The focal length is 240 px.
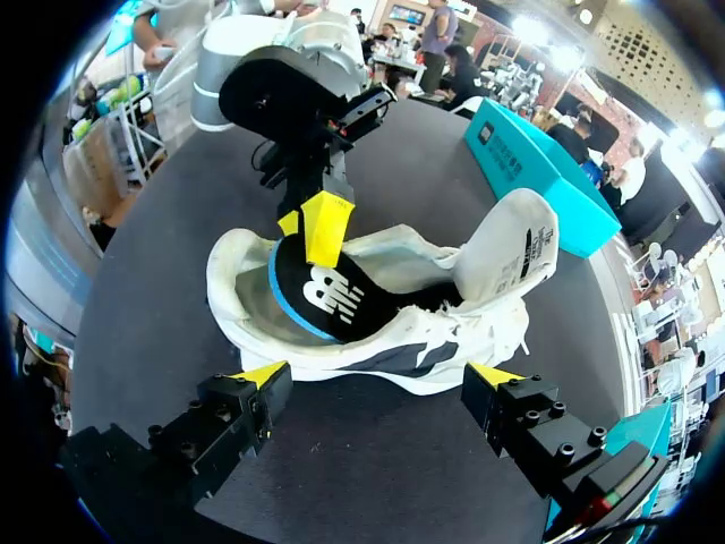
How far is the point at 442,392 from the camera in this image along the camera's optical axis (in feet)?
0.683

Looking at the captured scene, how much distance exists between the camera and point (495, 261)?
13.0 centimetres

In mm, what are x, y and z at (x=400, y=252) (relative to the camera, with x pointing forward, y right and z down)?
(156, 14, -17)

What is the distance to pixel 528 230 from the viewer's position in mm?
106

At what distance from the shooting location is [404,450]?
0.566ft

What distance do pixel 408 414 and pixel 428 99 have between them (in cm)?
210.0

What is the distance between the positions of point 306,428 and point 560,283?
1.474 feet

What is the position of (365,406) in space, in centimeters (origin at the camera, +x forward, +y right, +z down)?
(18.7, -1.2, 11.1)

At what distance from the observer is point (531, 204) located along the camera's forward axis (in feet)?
0.348

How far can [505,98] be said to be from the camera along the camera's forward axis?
9.282ft

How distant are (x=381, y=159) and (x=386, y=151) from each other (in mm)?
37

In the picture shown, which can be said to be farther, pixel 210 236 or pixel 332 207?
pixel 210 236

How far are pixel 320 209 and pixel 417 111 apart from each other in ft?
2.173

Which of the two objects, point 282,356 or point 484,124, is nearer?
point 282,356

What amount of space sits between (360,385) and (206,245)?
0.224 meters

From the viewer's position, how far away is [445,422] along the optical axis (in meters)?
0.194

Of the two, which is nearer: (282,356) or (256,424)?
(256,424)

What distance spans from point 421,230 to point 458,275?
0.163 m

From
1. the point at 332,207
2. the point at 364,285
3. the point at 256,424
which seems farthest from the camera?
the point at 364,285

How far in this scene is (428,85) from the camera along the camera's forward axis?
172.6cm

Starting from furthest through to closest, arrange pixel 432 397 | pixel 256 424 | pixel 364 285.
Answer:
pixel 432 397 → pixel 364 285 → pixel 256 424

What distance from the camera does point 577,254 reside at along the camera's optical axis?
418 millimetres

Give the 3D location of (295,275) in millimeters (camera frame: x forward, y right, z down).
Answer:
(120, -44, -1)
